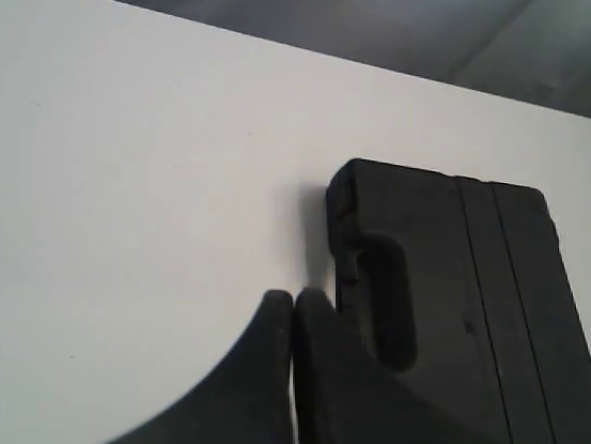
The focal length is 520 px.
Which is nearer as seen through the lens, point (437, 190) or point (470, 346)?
point (470, 346)

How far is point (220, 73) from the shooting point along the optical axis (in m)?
0.55

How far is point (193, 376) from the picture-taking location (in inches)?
15.73

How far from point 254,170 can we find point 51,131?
18.1 cm

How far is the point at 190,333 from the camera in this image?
16.26 inches

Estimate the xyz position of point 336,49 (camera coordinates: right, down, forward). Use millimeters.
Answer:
(63, -268, 815)

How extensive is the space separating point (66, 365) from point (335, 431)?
363mm

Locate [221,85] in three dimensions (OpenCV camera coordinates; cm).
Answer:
(-7.6, -14.2, 54.1)

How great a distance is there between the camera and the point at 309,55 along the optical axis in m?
0.60

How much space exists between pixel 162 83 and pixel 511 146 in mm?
410

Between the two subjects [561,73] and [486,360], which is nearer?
[486,360]

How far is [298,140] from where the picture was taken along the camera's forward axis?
0.54 meters

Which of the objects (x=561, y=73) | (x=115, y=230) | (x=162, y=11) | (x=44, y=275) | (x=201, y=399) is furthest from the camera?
(x=561, y=73)

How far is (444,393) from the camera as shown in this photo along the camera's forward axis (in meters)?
0.39

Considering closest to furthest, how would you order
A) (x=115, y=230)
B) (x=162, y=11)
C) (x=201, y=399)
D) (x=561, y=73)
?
(x=201, y=399)
(x=115, y=230)
(x=162, y=11)
(x=561, y=73)

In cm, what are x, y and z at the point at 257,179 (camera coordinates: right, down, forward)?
(-3.7, -4.1, 50.0)

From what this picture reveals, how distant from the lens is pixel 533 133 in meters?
0.66

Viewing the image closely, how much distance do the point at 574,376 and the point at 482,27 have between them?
21.22 inches

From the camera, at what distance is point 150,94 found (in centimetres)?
50.8

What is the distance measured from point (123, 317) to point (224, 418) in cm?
36.2

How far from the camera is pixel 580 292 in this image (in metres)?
0.56

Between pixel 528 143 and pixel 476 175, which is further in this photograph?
pixel 528 143

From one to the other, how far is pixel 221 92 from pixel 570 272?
41.4cm
